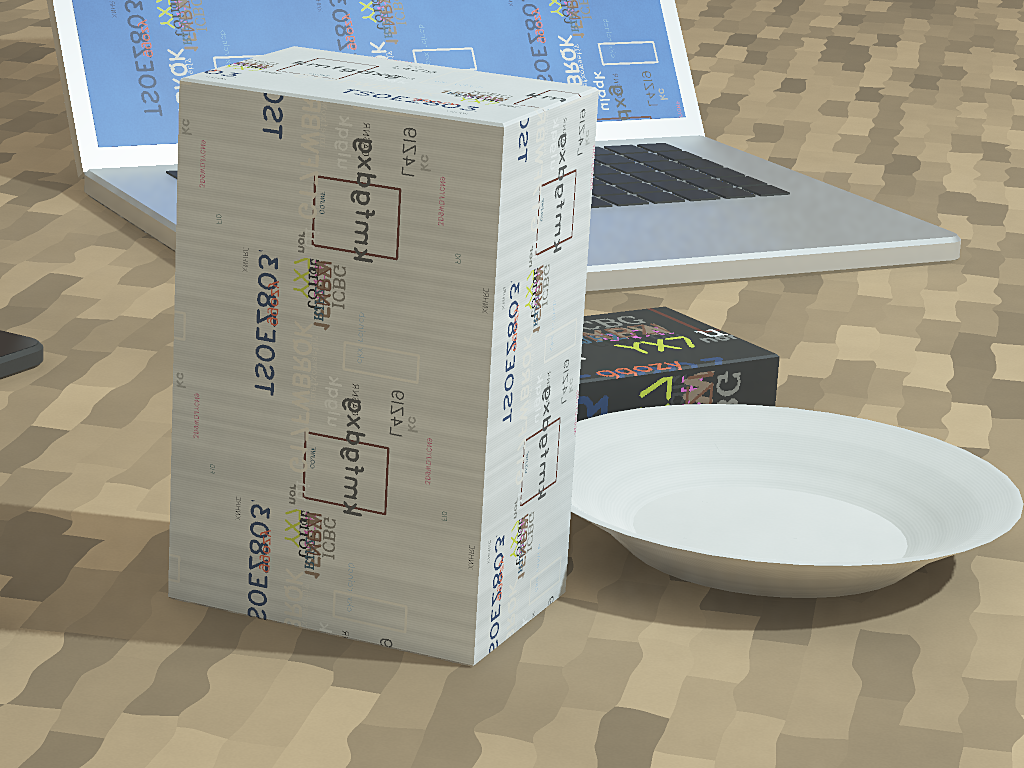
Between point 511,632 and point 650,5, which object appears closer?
point 511,632

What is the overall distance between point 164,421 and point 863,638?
272 millimetres

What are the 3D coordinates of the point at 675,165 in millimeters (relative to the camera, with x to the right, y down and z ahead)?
(78, -104, 1305)

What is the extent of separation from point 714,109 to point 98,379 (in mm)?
624

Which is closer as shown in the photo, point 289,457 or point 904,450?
point 289,457

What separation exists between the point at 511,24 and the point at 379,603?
25.72 inches

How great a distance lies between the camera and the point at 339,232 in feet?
2.360

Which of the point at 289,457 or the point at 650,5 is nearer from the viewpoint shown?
the point at 289,457

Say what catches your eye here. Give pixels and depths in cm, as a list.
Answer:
- box (378,346): 72.3 cm

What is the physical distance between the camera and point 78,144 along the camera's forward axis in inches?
48.52

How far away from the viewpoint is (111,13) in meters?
1.256

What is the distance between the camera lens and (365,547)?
0.740 m

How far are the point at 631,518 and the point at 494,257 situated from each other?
16.5 cm

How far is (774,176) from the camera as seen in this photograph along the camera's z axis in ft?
4.261

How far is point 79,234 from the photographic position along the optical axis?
3.821ft

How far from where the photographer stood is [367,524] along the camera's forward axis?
73.8 cm

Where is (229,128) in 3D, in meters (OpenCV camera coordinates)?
(-0.075, -0.068, 0.725)

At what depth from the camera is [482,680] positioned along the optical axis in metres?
0.728
